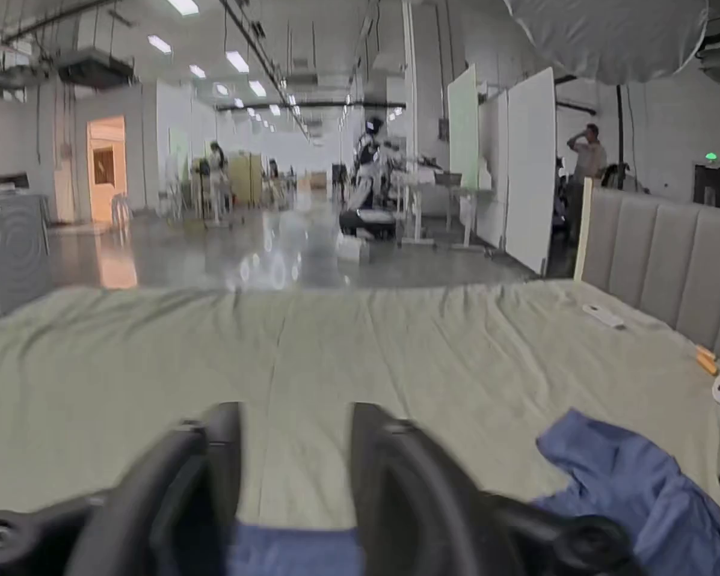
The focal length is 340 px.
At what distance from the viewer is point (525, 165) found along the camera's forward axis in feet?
9.550

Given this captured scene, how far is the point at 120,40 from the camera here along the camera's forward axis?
4540mm

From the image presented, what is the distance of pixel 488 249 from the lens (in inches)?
146.58

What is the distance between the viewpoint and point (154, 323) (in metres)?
0.762

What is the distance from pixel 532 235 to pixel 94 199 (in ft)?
25.431

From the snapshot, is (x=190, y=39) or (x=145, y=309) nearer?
(x=145, y=309)

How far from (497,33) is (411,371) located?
27.125 feet

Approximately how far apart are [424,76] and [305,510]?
6468mm

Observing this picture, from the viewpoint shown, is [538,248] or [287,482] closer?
[287,482]

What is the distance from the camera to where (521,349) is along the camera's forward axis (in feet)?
2.391

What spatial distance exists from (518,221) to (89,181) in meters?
7.738

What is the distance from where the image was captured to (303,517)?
0.335 m

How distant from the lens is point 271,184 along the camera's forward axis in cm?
681.7

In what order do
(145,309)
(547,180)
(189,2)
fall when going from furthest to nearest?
(189,2)
(547,180)
(145,309)

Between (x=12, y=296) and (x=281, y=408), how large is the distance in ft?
7.974

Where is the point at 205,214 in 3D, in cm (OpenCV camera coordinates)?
(-276.4, -130.9, 563.1)

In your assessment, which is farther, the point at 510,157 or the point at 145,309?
the point at 510,157

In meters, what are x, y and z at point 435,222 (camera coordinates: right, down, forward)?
(1.247, -1.031, 5.440)

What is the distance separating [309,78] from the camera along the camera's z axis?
7104 mm

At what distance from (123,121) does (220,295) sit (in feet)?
23.235

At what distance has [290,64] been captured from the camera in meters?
6.815

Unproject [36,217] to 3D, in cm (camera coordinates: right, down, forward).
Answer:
(-233.4, -47.9, 169.0)

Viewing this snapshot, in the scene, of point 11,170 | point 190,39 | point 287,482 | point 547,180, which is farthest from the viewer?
point 190,39
